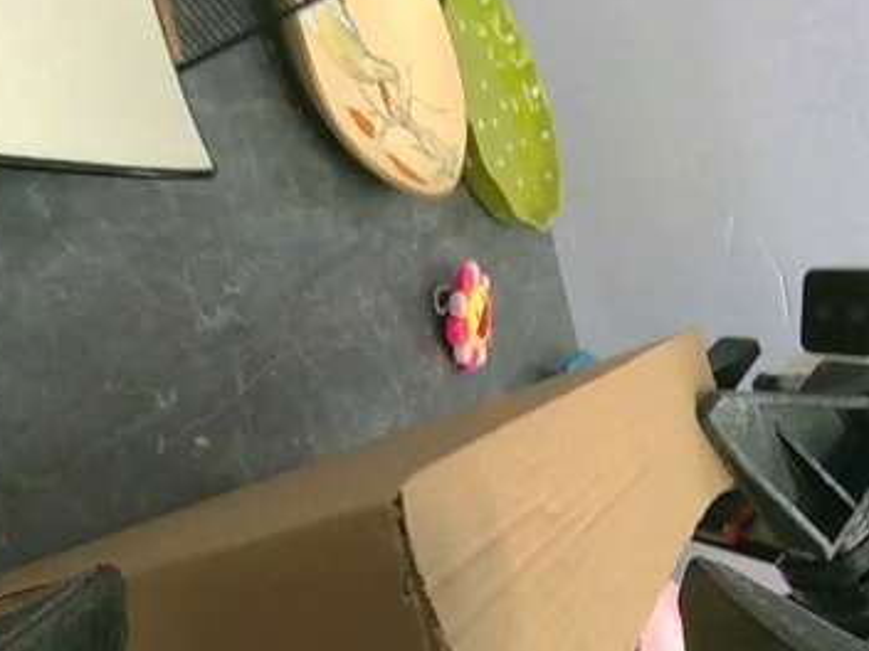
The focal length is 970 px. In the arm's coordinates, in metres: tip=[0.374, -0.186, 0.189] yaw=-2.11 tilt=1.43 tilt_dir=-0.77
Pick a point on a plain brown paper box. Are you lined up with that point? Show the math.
Plain brown paper box: at (383, 637)
Where the gripper would land if lowered vertically: (400, 577)
Error right in the image ≈ -0.010 m
Error up in the image ≈ -0.012 m
Image right, in the arm's axes = (cos(yaw), sin(yaw)) = (cos(-2.11), sin(-2.11)) = (-0.513, -0.858)
Image up, in the arm's axes = (-sin(yaw), cos(yaw)) = (0.858, -0.513)
Move = error right · image right + error up · image up = -0.010 · (-0.513, -0.858) + (-0.012) · (0.858, -0.513) = (-0.005, 0.015) m
Goal = tip + move = (0.374, -0.186) + (-0.005, 0.015) = (0.369, -0.171) m
Length of the move = √((-0.005)² + 0.015²) = 0.016 m
Lined up (within 0.02 m)? 0.016 < 0.02, so yes
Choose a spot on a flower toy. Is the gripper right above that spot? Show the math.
Flower toy: at (465, 304)
Where the gripper would land if lowered vertically: (400, 577)
Error right in the image ≈ 0.312 m
Error up in the image ≈ 0.279 m
Image right, in the arm's axes = (cos(yaw), sin(yaw)) = (cos(-2.11), sin(-2.11)) = (-0.513, -0.858)
Image up, in the arm's axes = (-sin(yaw), cos(yaw)) = (0.858, -0.513)
Move = error right · image right + error up · image up = 0.312 · (-0.513, -0.858) + 0.279 · (0.858, -0.513) = (0.079, -0.411) m
Goal = tip + move = (0.374, -0.186) + (0.079, -0.411) = (0.453, -0.597) m
Length of the move = √(0.079² + (-0.411)²) = 0.419 m
Lined up (within 0.02 m)? 0.419 ≥ 0.02, so no
